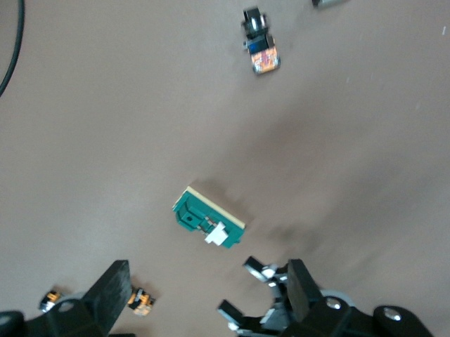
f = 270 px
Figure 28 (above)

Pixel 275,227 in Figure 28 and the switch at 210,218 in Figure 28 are 0.116 meters apart.
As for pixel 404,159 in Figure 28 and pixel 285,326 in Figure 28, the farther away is pixel 404,159 in Figure 28.
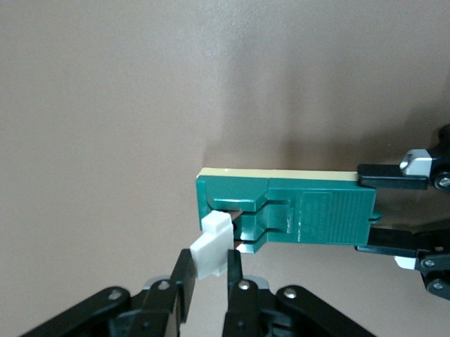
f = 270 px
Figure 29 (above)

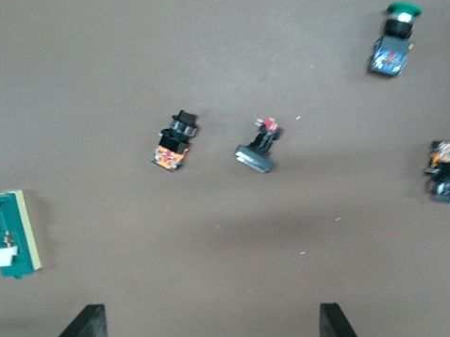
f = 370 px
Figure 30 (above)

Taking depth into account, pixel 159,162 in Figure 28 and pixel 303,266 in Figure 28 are 0.344 meters apart.
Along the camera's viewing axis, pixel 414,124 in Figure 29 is 0.172 meters out.
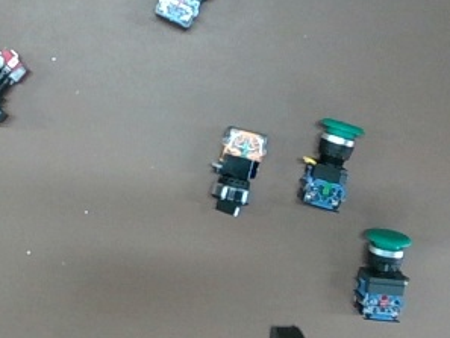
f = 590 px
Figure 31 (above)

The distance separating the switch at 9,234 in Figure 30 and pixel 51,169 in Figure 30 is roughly 0.104 meters.
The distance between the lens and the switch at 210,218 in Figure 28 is 0.434 meters.
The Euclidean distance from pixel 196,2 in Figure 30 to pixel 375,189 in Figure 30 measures 0.330 meters.
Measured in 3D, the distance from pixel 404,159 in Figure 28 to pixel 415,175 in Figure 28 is 0.032 meters.
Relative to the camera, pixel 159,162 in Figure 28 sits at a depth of 0.442 meters.
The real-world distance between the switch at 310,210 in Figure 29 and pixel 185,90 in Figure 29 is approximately 0.118 meters.
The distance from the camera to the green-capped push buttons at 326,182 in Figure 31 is 0.536 meters.
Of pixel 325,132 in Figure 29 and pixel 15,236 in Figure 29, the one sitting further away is pixel 15,236 in Figure 29.
